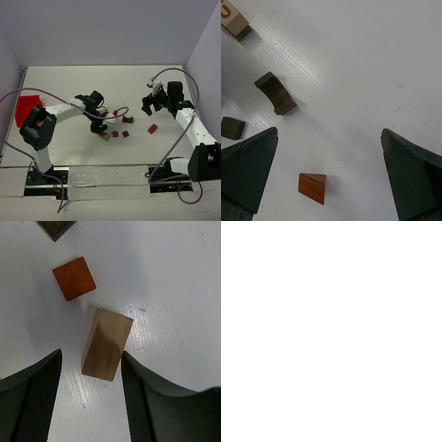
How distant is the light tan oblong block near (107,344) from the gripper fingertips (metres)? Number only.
0.016
